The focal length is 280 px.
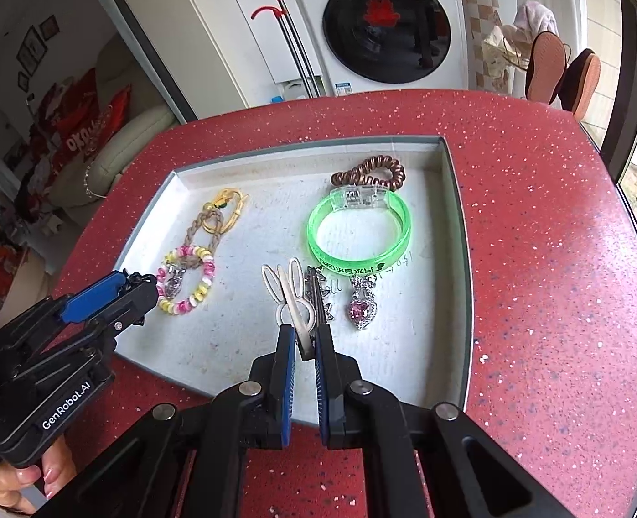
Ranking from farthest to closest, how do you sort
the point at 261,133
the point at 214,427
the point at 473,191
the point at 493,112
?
the point at 261,133
the point at 493,112
the point at 473,191
the point at 214,427

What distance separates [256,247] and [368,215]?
0.302ft

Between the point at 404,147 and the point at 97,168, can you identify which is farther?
the point at 97,168

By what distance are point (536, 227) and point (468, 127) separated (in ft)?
0.458

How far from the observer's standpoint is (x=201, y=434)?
0.061m

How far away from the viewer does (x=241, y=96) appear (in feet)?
2.998

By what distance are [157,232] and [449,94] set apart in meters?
0.391

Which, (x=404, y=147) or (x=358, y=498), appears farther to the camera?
(x=404, y=147)

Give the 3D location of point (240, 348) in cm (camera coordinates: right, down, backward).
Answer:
(-5.3, 6.1, -17.9)

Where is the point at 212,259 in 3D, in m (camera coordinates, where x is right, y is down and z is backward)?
(-0.086, 0.000, -0.217)

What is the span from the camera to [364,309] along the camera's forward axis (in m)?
0.162

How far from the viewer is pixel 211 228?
0.250 meters

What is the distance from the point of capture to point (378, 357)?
153mm

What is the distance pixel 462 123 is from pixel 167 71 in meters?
1.121

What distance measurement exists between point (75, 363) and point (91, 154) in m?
1.590

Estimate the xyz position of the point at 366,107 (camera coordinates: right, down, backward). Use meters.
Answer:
(0.063, -0.189, -0.311)

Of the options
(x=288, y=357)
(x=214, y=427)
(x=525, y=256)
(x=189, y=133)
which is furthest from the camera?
(x=189, y=133)

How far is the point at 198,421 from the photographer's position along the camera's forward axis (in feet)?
0.213

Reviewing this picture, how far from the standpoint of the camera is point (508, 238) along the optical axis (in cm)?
17.2

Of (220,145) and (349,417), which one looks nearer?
(349,417)

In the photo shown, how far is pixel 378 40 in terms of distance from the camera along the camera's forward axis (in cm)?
82.1

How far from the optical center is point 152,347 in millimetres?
199

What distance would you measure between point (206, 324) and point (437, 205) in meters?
0.198
